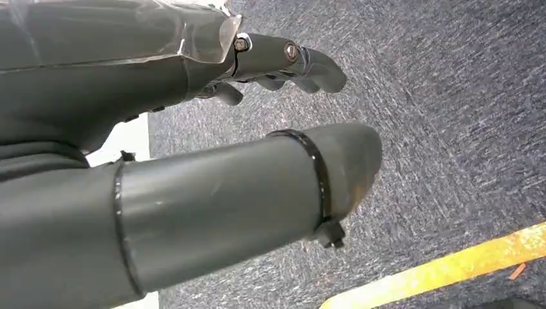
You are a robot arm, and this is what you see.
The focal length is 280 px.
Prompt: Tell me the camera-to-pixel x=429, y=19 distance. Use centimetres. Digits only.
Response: 55

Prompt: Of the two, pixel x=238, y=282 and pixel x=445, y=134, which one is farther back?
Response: pixel x=238, y=282

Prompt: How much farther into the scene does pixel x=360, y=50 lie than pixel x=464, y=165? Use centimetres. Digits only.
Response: 17

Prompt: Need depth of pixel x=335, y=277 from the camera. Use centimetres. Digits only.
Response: 58

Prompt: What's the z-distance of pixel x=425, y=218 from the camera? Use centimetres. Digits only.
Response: 49

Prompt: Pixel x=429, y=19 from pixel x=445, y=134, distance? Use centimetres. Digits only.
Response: 24

